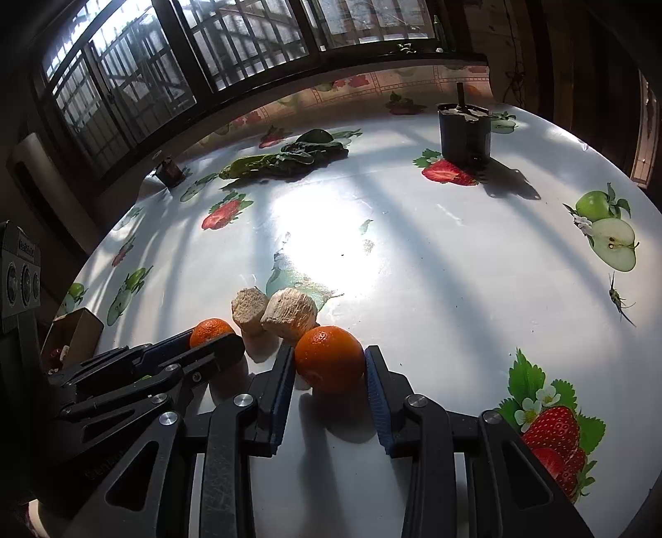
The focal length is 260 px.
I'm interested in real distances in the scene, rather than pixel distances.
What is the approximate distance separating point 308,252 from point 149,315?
0.173 meters

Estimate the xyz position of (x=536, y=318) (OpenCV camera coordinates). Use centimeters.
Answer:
(11.9, 1.9, 10.7)

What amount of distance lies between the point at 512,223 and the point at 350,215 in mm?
134

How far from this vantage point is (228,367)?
0.128m

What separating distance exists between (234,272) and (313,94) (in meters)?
0.428

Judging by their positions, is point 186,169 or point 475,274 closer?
point 475,274

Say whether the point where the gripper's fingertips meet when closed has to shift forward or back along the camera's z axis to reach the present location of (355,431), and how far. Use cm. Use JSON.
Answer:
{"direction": "back", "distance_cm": 2.3}

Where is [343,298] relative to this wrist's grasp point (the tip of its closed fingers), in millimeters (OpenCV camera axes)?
(9, -29, 28)

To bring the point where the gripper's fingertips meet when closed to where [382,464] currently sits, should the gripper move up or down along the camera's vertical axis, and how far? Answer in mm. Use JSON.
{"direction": "down", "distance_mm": 44}

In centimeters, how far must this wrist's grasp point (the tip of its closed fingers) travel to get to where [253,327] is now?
5.2

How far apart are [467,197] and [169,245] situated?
34.6 centimetres

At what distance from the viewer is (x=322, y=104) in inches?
16.43

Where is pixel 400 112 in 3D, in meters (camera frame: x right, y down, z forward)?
(0.132, -0.312, 0.366)

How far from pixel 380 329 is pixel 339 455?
70 millimetres

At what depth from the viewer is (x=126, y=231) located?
1.418ft

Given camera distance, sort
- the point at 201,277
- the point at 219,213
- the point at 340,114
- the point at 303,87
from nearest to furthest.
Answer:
1. the point at 201,277
2. the point at 219,213
3. the point at 340,114
4. the point at 303,87

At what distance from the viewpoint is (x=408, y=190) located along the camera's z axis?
0.689ft

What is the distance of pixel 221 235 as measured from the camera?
0.251 m

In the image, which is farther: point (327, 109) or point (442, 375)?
point (327, 109)

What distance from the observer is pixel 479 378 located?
10.2 centimetres

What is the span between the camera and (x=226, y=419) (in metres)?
0.066

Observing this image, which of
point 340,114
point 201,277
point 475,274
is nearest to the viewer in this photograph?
point 475,274

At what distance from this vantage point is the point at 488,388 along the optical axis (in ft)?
0.319

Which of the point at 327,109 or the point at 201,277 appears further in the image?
the point at 327,109

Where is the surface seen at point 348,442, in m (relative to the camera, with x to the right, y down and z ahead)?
(0.010, 0.074, 0.103)

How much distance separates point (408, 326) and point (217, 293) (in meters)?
0.148

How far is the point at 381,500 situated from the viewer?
8.0 cm
